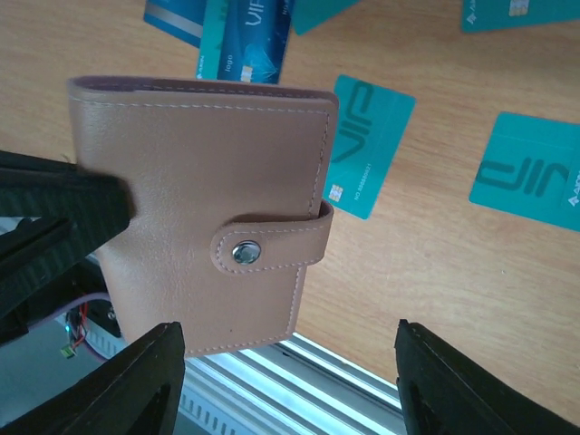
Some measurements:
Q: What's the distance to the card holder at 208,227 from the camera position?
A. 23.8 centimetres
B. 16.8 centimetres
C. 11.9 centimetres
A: C
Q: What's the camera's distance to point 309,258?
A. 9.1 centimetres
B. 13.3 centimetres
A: B
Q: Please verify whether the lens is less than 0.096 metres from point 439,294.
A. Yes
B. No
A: B
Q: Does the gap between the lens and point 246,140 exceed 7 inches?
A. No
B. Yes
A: A
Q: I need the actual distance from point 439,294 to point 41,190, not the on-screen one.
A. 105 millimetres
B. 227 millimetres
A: B
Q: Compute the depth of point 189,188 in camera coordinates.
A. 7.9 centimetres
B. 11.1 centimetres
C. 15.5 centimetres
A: B
